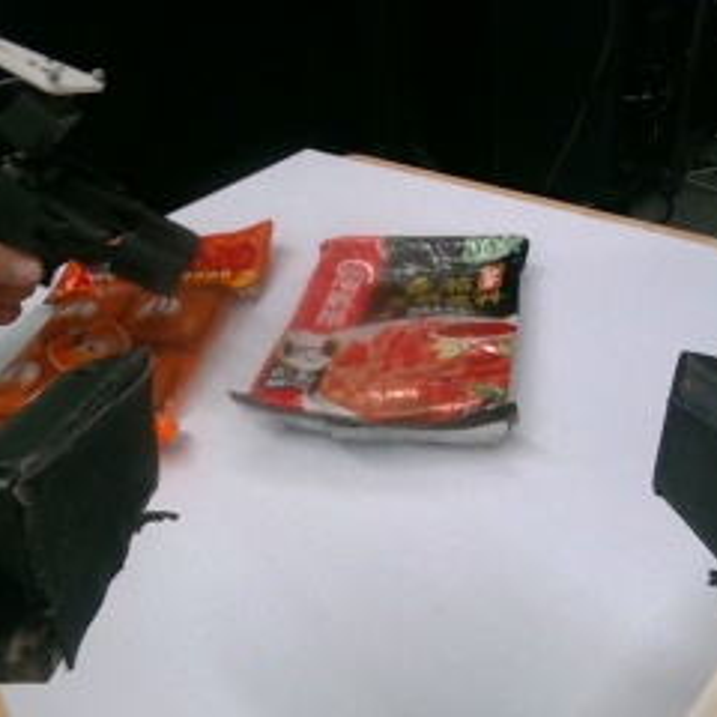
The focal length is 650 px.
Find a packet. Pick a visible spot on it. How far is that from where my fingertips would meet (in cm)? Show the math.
Where the fingertips would meet: at (393, 395), depth ≈ 11.2 cm
Packet: at (383, 368), depth ≈ 35.8 cm
Ahead = object depth − fingertip depth = 35.8 − 11.2 = 24.6 cm
Right of the fingertips ≈ 1.4 cm
Down from the fingertips ≈ 0.0 cm
Distance = √(ahead² + right² + down²) = √(24.6² + 1.4² + 0.0²) = 24.6 cm
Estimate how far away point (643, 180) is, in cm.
174.0
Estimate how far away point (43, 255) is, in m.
0.352
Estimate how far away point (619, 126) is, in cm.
163.3
